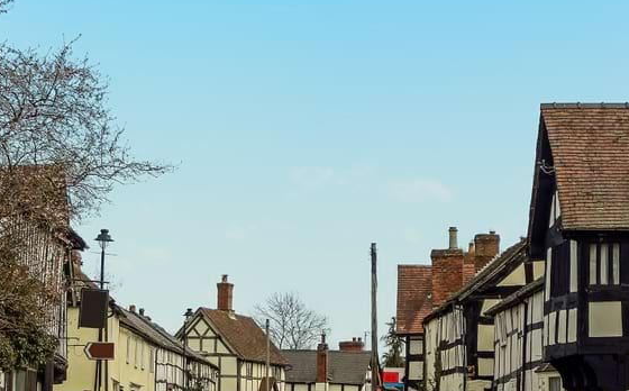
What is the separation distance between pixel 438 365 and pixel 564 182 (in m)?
24.1

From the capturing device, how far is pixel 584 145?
1341 inches

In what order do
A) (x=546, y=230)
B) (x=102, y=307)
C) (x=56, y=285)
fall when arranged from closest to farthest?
(x=56, y=285)
(x=546, y=230)
(x=102, y=307)

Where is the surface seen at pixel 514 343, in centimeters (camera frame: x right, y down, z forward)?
(630, 464, 4279)

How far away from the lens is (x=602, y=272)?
3184 centimetres

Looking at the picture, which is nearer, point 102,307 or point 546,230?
point 546,230

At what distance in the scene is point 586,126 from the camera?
34660 mm

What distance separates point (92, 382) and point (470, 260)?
1998 centimetres

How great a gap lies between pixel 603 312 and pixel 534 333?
828 centimetres

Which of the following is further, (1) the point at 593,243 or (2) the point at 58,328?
(2) the point at 58,328

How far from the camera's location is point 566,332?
32613mm

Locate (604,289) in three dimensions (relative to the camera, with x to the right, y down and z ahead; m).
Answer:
(6.78, 2.19, 31.73)

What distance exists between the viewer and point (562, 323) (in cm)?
3309

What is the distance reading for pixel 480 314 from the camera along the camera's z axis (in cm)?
4868

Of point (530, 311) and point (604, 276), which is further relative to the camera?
point (530, 311)

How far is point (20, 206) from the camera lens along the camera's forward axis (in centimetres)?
2020

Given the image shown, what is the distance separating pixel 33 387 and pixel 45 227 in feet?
72.6

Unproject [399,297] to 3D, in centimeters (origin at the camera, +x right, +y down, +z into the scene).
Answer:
(425, 509, 6860)

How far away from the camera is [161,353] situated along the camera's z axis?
2906 inches

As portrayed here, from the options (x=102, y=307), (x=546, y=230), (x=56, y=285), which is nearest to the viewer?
(x=56, y=285)

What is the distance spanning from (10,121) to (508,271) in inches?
1179

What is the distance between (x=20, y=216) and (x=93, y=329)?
111ft

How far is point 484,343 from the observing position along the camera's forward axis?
160ft
